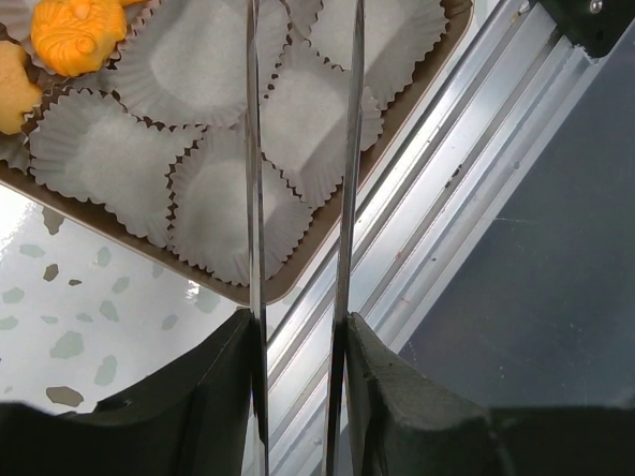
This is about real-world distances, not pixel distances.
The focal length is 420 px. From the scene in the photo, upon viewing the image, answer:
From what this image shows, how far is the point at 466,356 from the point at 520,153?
156 mm

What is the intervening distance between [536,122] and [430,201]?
9.3 centimetres

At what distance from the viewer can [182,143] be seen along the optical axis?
19.8 cm

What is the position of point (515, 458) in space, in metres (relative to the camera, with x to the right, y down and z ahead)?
(0.015, 0.017, 0.031)

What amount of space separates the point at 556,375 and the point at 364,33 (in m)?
0.323

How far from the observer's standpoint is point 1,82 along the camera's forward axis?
172mm

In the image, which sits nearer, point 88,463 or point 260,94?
point 88,463

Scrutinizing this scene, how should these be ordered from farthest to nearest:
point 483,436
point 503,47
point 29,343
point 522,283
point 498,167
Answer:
point 522,283
point 498,167
point 503,47
point 29,343
point 483,436

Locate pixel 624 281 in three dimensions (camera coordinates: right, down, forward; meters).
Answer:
(0.262, 0.037, 0.350)

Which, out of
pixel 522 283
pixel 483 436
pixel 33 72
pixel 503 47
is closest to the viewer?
pixel 483 436

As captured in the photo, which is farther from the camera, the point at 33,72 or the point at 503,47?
the point at 503,47

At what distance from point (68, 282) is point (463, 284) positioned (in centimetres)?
25.5

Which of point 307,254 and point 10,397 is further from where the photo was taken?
point 10,397

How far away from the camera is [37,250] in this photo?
219 mm

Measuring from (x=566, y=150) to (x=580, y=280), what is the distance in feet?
0.360

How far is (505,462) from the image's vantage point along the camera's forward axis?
0.100ft

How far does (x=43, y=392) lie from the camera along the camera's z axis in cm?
24.0

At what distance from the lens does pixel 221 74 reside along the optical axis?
21.8 centimetres

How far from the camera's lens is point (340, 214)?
0.216 m

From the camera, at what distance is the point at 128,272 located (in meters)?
0.236

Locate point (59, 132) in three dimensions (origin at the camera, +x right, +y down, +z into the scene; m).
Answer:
(-0.114, -0.047, 0.186)

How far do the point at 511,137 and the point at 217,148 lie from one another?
0.643ft

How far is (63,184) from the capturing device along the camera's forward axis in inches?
7.31
